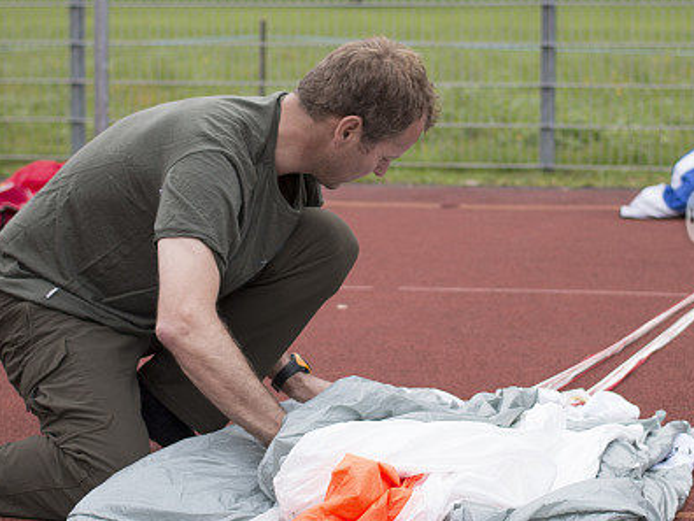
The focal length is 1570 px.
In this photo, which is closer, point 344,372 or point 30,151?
point 344,372

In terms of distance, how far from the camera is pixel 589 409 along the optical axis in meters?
5.00

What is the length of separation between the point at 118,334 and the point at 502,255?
15.8ft

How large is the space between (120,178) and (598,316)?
3.44 meters

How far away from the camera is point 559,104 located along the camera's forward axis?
42.3ft

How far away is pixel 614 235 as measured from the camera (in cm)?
971

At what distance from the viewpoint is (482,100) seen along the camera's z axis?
43.2 feet

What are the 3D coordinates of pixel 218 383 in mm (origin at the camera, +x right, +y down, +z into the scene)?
(-325, 309, 3977)

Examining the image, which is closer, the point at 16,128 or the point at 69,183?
the point at 69,183

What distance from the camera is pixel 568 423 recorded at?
188 inches

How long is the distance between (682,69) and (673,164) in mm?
817

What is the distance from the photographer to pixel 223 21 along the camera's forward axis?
41.8ft

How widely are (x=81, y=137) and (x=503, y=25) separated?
11.9ft

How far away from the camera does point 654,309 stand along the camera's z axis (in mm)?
7404

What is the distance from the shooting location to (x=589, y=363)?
6.08 m

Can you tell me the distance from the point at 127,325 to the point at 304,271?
0.64m

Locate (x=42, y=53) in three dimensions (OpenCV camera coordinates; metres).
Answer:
(-2.60, -1.77, 13.42)

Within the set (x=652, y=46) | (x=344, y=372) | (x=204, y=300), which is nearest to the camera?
(x=204, y=300)

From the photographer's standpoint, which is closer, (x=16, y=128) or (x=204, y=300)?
(x=204, y=300)

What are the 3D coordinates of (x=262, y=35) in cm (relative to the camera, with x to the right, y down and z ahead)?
(-69, -183, 1277)

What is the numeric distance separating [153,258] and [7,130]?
31.1 feet

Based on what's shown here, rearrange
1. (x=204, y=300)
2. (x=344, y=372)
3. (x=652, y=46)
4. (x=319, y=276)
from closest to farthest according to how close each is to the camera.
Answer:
(x=204, y=300), (x=319, y=276), (x=344, y=372), (x=652, y=46)

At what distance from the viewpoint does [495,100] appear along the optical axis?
13.2m
